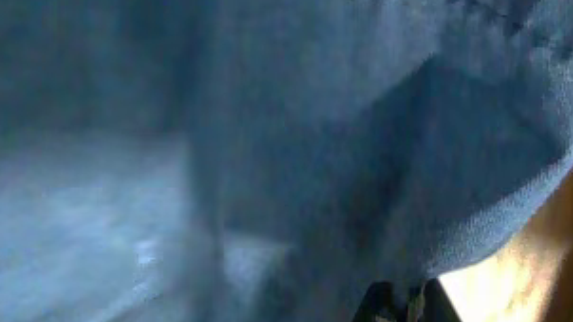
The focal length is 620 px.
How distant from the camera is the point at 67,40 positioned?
126mm

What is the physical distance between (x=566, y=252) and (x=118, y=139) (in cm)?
11.7

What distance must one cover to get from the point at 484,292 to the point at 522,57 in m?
0.087

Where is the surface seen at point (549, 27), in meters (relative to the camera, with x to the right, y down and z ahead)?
(0.042, -0.021, 0.092)

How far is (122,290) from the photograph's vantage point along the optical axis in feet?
0.493

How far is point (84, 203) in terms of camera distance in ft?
0.461

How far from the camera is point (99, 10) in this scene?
124 millimetres

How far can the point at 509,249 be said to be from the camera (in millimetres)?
157

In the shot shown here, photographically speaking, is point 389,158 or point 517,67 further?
point 389,158

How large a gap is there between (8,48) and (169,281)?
6.1 cm

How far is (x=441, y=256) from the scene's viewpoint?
10.6cm

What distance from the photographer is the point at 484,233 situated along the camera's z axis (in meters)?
0.103

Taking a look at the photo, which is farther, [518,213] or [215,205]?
[215,205]

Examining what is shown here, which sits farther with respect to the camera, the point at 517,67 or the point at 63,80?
the point at 63,80

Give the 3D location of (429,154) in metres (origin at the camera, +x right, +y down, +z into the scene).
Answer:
(0.027, -0.001, 0.113)

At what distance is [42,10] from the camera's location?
0.401 ft

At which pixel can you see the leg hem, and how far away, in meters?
[425, 235], 0.110 meters

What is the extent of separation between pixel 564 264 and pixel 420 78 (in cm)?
8.5
